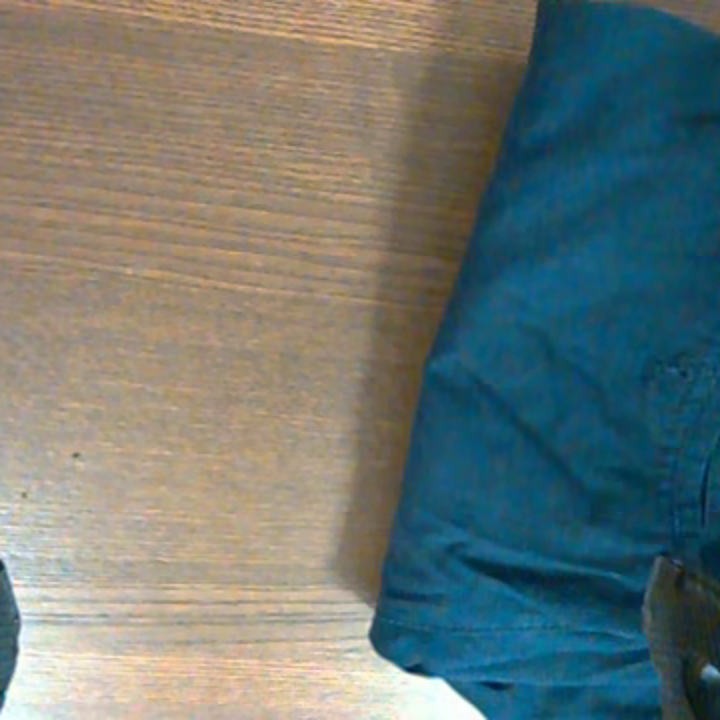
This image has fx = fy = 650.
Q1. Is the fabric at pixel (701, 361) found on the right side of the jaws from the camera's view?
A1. Yes

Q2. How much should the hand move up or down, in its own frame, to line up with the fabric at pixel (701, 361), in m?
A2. Down: 0.038 m

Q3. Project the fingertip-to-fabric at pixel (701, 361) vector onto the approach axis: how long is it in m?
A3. Approximately 0.155 m

